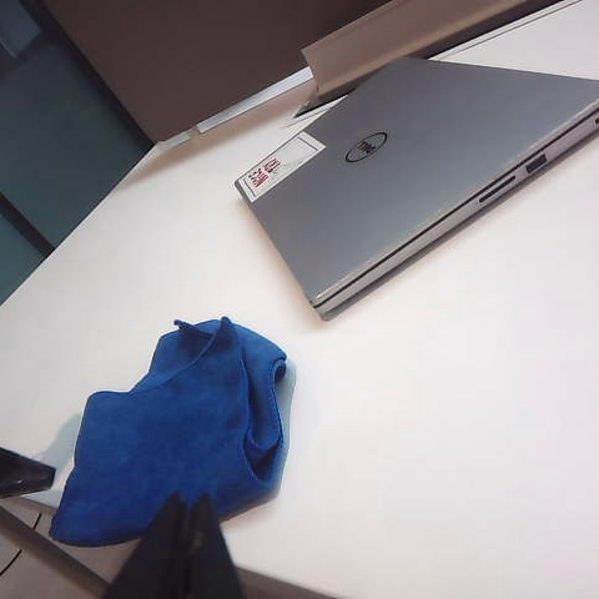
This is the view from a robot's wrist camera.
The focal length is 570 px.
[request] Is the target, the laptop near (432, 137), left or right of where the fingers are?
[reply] right
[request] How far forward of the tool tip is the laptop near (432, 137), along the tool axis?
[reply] 37.2 cm
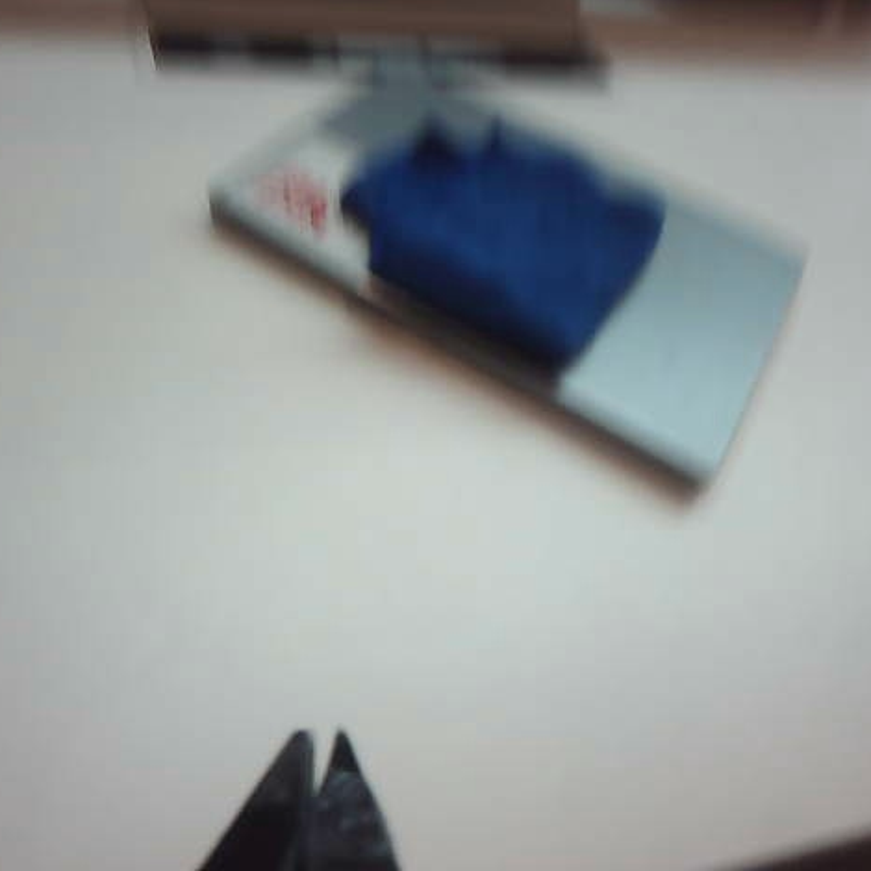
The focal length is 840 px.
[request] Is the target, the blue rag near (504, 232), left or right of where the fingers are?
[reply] right
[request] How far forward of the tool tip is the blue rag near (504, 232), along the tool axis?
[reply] 42.1 cm
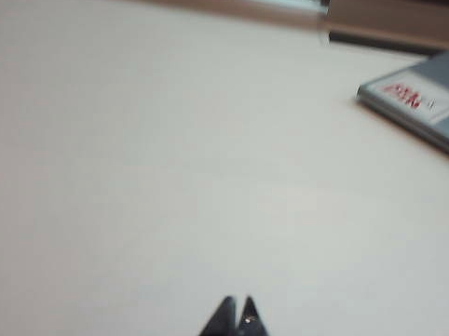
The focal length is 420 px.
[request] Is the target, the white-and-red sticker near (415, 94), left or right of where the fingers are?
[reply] right
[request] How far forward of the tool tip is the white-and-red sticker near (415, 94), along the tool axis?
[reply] 39.8 cm
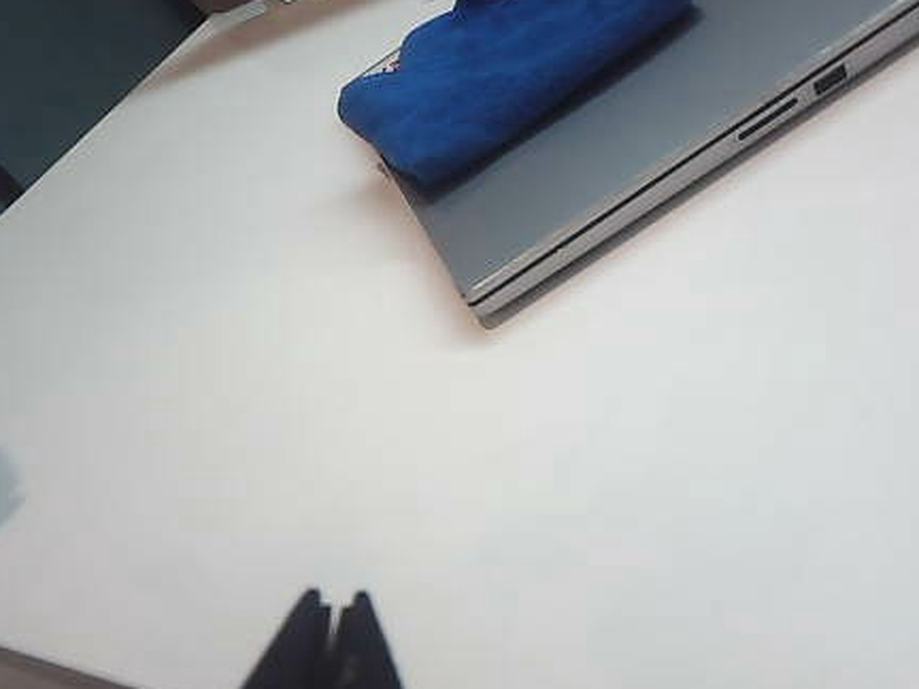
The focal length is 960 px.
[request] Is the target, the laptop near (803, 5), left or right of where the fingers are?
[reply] right
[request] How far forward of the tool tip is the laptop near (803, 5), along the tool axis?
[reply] 33.2 cm
